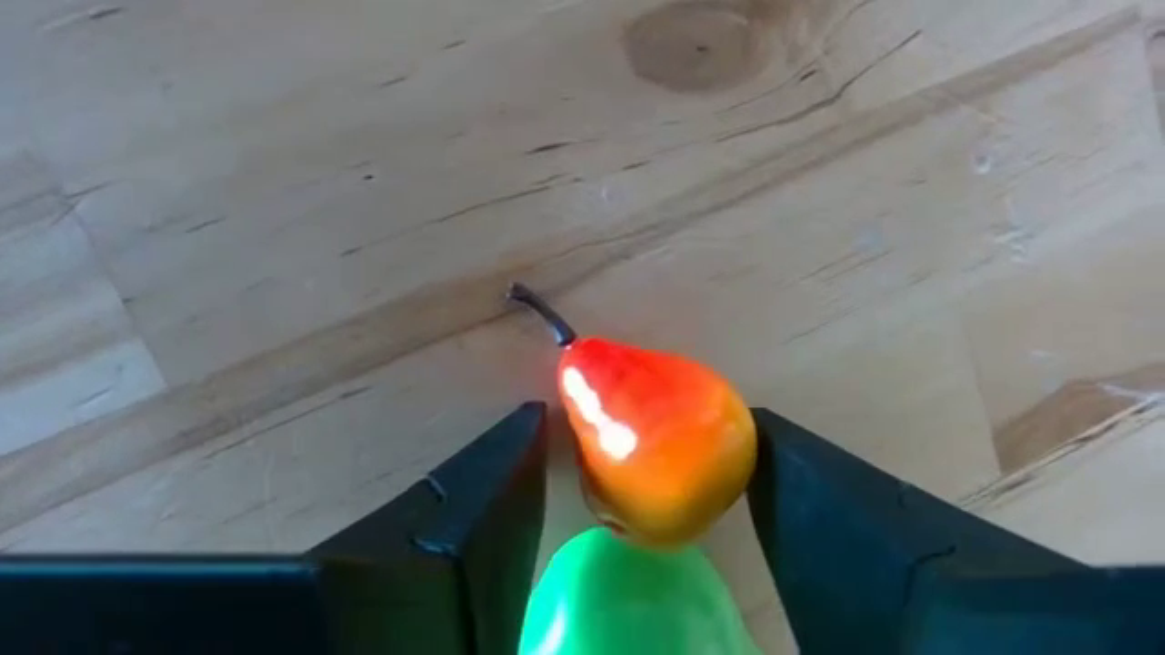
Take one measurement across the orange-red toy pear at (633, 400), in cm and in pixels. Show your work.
True span ≈ 2.3 cm
Edges: (572, 424), (710, 371)
Span in pixels = √((710 − 572)² + (424 − 371)²) = 148 px
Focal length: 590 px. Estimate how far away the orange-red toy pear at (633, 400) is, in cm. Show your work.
Distance = focal length × true span ÷ span in pixels = 590 × 2.3 ÷ 148 = 9.2 cm
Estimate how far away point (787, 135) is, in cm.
10.9
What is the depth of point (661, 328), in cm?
10.9
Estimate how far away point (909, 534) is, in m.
0.061
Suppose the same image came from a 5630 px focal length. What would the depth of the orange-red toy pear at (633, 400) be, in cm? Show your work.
Distance = focal length × true span ÷ span in pixels = 5630 × 2.3 ÷ 148 = 87.5 cm
